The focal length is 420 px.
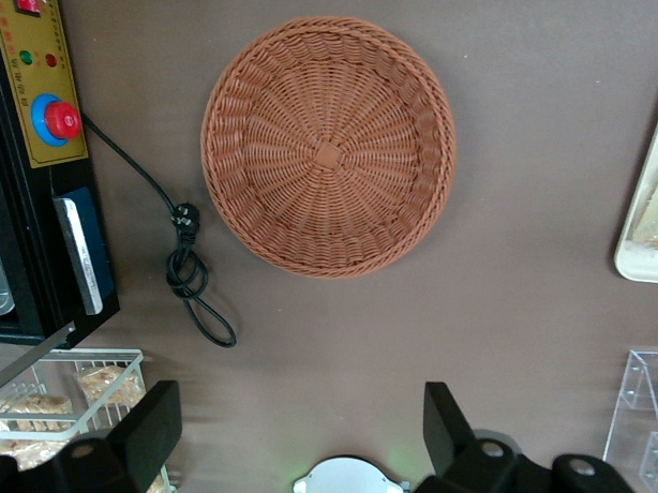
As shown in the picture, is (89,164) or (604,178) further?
(89,164)

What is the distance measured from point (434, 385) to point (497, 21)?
0.461 m

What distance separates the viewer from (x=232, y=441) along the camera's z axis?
2.333ft

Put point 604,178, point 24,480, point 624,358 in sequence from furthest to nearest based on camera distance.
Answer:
point 624,358 > point 604,178 > point 24,480

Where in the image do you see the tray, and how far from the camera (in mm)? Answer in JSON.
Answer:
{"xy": [646, 249], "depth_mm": 514}

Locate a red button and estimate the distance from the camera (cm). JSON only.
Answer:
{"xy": [63, 121], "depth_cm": 47.7}

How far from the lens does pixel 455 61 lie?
1.564 ft

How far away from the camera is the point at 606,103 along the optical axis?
1.550ft

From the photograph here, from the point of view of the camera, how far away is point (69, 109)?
485 mm

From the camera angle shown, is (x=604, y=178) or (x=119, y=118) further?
(x=119, y=118)

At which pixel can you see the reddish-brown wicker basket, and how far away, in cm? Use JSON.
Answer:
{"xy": [328, 158], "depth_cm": 51.4}

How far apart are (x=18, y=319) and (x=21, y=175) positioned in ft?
0.646

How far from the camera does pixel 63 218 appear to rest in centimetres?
48.5

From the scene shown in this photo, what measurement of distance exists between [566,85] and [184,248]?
20.44 inches

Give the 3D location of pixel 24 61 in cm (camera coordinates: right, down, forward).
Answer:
(-32.2, -19.5, 44.8)

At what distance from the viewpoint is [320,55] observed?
47.3 cm

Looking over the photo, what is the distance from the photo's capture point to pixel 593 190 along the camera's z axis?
1.658 feet

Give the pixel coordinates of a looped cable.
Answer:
(189,281)

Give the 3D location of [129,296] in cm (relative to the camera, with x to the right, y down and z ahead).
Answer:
(-30.4, 7.6, 63.5)

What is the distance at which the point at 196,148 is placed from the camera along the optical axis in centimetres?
54.7

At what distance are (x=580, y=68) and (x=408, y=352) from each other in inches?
16.56
